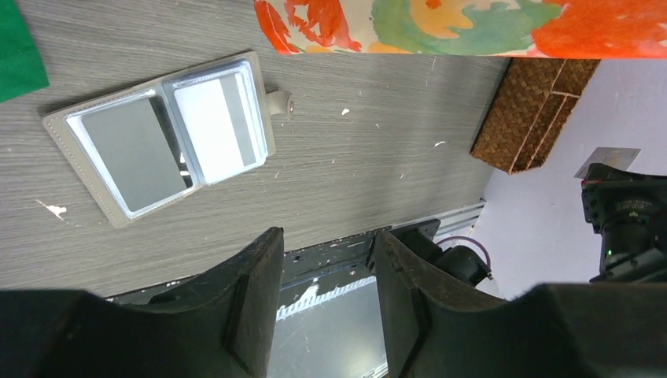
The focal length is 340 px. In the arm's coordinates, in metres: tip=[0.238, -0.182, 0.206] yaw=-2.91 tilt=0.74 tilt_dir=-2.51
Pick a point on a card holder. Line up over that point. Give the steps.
Card holder: at (158, 139)
Spot straight below the gripper: (182, 113)
Offset right in the image ≈ -0.022 m
Offset up in the image ≈ -0.018 m
Image right, in the arm's axes = (cos(yaw), sin(yaw)) = (cos(-2.91), sin(-2.91)) = (-0.973, -0.230)
Image up, in the arm's axes = (-sin(yaw), cos(yaw)) = (0.230, -0.973)
Move = offset right × image right + offset up × image up = -0.022 × (-0.973, -0.230) + (-0.018) × (0.230, -0.973) = (0.017, 0.023) m
New position = tip + move = (0.238, -0.182) + (0.017, 0.023) = (0.255, -0.159) m
Length of the move = √(0.017² + 0.023²) = 0.029 m
Lined up before moving (within 0.02 m)? 0.029 ≥ 0.02, so no
